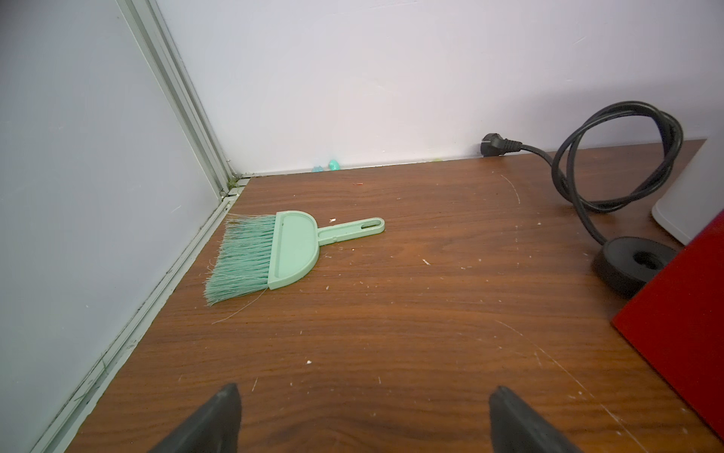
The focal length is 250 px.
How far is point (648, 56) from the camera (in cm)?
35.1
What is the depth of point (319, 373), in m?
0.19
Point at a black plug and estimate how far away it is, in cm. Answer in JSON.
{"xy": [496, 145], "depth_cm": 39.0}
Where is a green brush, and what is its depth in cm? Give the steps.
Position in the image: (270, 246)
Edge pixels: (217, 260), (383, 220)
Span in the image = √((383 − 217)² + (260 − 220)²) = 171 px
True span ≈ 19.3 cm
Distance from the camera = focal length × true span ÷ span in the image = 250 × 19.3 ÷ 171 = 28.2 cm
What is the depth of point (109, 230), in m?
0.28
